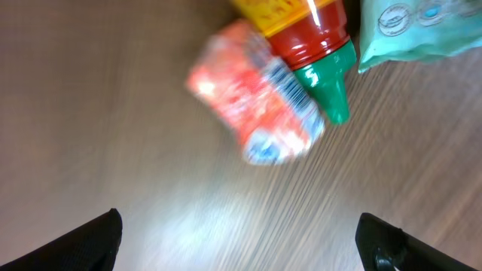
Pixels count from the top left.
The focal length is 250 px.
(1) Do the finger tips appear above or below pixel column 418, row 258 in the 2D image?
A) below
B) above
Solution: B)
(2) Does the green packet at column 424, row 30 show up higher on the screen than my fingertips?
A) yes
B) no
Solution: A)
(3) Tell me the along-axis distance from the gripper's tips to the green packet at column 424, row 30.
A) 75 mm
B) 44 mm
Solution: A)
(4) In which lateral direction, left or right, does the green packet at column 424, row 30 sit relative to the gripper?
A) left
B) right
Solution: B)
